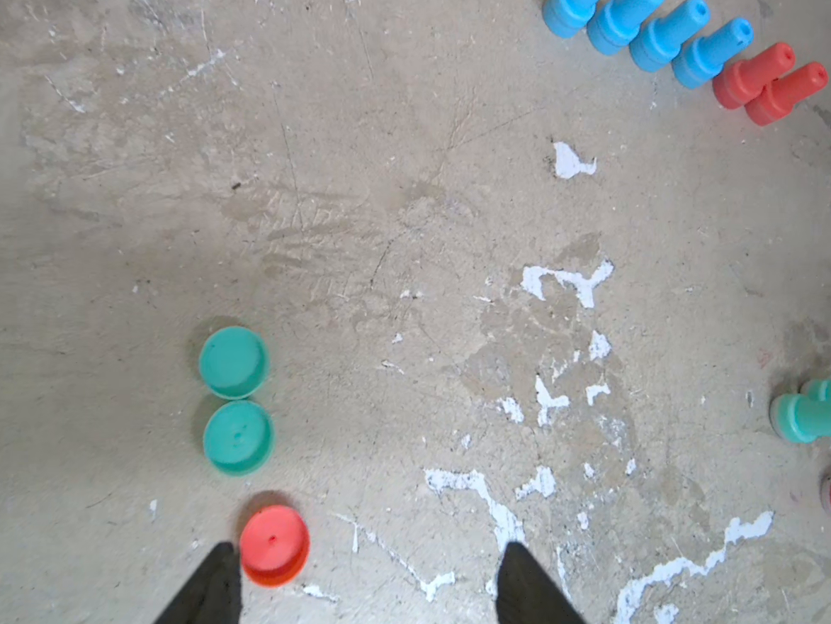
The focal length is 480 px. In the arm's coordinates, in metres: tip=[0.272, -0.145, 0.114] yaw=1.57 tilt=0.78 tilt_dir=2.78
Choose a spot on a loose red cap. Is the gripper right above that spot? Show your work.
Loose red cap: pixel (274, 544)
Spot straight below the gripper: (290, 502)
Error right in the image: about -0.006 m
Error up in the image: about -0.013 m
Image right, in the arm's axes = (cos(yaw), sin(yaw)) = (cos(1.57), sin(1.57)) = (0.001, 1.000)
Image up, in the arm's axes = (-sin(yaw), cos(yaw)) = (-1.000, 0.001)
Move = error right * image right + error up * image up = -0.006 * (0.001, 1.000) + (-0.013) * (-1.000, 0.001) = (0.013, -0.006) m
Goal = tip + move = (0.272, -0.145) + (0.013, -0.006) = (0.285, -0.151) m
Length of the move = sqrt(0.013^2 + (-0.006)^2) = 0.014 m
Lined up (within 0.02 m)? 0.014 < 0.02, so yes
